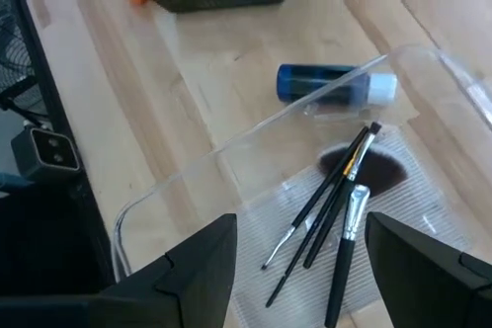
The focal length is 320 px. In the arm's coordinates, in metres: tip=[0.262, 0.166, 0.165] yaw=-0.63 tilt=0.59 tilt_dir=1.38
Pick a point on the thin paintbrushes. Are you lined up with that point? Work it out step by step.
Thin paintbrushes: pixel (322, 213)
Where the gripper would land: (346, 232)
Error right in the picture ≈ -0.020 m
Error up in the picture ≈ 0.016 m
Picture right, in the arm's axes = (cos(yaw), sin(yaw)) = (cos(-0.63), sin(-0.63)) = (0.808, -0.589)
Picture up, in the arm's axes = (-sin(yaw), cos(yaw)) = (0.589, 0.808)
Move = error right × picture right + error up × picture up = -0.020 × (0.808, -0.589) + 0.016 × (0.589, 0.808) = (-0.007, 0.025) m
Target = tip + move = (0.262, 0.166) + (-0.007, 0.025) = (0.255, 0.191) m
Distance to move = √((-0.007)² + 0.025²) = 0.026 m
Lined up (within 0.02 m)? 0.026 ≥ 0.02, so no
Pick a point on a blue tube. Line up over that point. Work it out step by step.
Blue tube: pixel (304, 79)
Where the gripper would land: (346, 232)
Error right in the picture ≈ -0.029 m
Error up in the picture ≈ 0.128 m
Picture right, in the arm's axes = (cos(yaw), sin(yaw)) = (cos(-0.63), sin(-0.63)) = (0.808, -0.589)
Picture up, in the arm's axes = (-sin(yaw), cos(yaw)) = (0.589, 0.808)
Move = error right × picture right + error up × picture up = -0.029 × (0.808, -0.589) + 0.128 × (0.589, 0.808) = (0.052, 0.121) m
Target = tip + move = (0.262, 0.166) + (0.052, 0.121) = (0.314, 0.287) m
Distance to move = √(0.052² + 0.121²) = 0.132 m
Lined up to begin with (within 0.02 m)? 0.132 ≥ 0.02, so no
